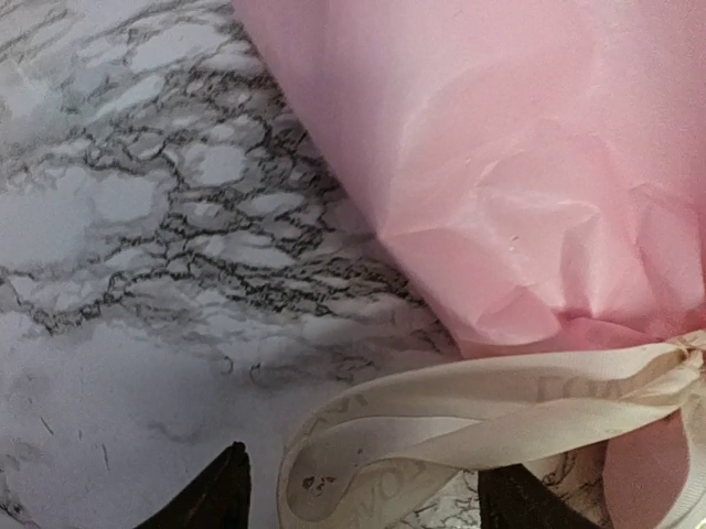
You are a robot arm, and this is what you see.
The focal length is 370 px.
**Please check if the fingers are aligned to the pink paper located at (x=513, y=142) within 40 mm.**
no

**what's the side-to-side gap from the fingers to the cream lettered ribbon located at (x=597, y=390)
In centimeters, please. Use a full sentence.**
The off-center distance of the cream lettered ribbon located at (x=597, y=390) from the gripper centerline is 6.1 cm right.

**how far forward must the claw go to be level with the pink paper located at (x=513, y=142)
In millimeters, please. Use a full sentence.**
Counting only the direction the gripper points, the pink paper located at (x=513, y=142) is ahead of the jaw tips by 45 mm.

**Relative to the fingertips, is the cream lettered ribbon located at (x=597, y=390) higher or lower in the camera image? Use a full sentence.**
In the camera image, the cream lettered ribbon located at (x=597, y=390) appears higher than the fingertips.

